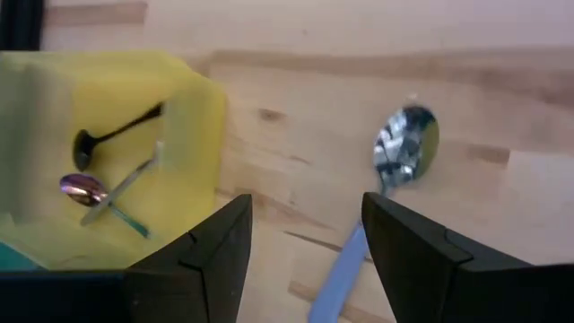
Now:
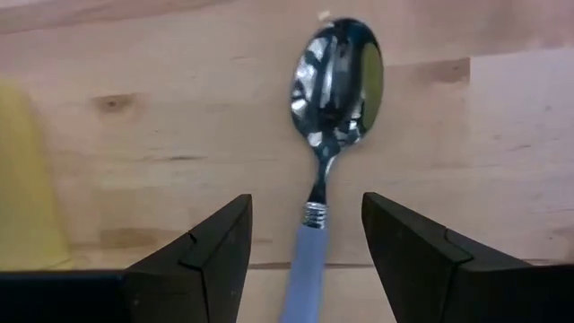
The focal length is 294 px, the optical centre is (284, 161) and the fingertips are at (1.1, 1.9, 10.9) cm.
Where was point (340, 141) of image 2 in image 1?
[397, 178]
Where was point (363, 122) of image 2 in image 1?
[416, 171]
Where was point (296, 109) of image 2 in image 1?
[376, 152]
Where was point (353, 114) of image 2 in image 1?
[411, 164]
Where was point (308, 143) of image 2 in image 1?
[378, 173]
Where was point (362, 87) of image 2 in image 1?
[420, 150]
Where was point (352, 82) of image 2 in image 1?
[414, 146]
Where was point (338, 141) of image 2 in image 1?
[396, 178]
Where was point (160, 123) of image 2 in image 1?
[293, 135]
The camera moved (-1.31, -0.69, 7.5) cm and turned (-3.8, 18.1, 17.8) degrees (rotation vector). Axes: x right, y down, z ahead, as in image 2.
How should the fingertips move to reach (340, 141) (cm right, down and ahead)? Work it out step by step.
Match in image 1: (397, 178)
Lens distortion: small
Corrected for the turn = (397, 178) rotated by (3.8, -18.1, -17.8) degrees = (297, 139)
Disparity in x = 297 − 340 = -43 px
Pixels from centre = 297 − 284 = 13 px
Depth = (focal length × move right − pixels from centre × move ahead) / disparity = (294 × (-1.31) − 13 × 7.5) / (-43) = (-385.14 − 97.5) / (-43) = -482.64 / (-43) = 11.2 cm
Right of the camera = (x − centre x) × depth / focal length = (340 − 284) × 11.2 / 294 = 2.1 cm
Down from the camera = (y − centre y) × depth / focal length = (141 − 161) × 11.2 / 294 = -0.8 cm
Offset = (right, down, depth) − fingertips = (2.1, -0.8, 11.2) − (1.1, 1.9, 10.9) = (1.0, -2.7, 0.3) cm
Between the fingers? no
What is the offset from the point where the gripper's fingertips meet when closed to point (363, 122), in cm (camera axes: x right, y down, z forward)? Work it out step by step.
Match in image 1: (416, 171)
Lens distortion: small
Corrected for the turn = (416, 171) rotated by (3.8, -18.1, -17.8) degrees = (311, 128)
Disparity in x = 311 − 363 = -52 px
Pixels from centre = 311 − 284 = 27 px
Depth = (focal length × move right − pixels from centre × move ahead) / disparity = (294 × (-1.31) − 27 × 7.5) / (-52) = (-385.14 − 202.5) / (-52) = -587.64 / (-52) = 11.3 cm
Right of the camera = (x − centre x) × depth / focal length = (363 − 284) × 11.3 / 294 = 3.0 cm
Down from the camera = (y − centre y) × depth / focal length = (122 − 161) × 11.3 / 294 = -1.5 cm
Offset = (right, down, depth) − fingertips = (3.0, -1.5, 11.3) − (1.1, 1.9, 10.9) = (1.9, -3.4, 0.4) cm
Between the fingers? no
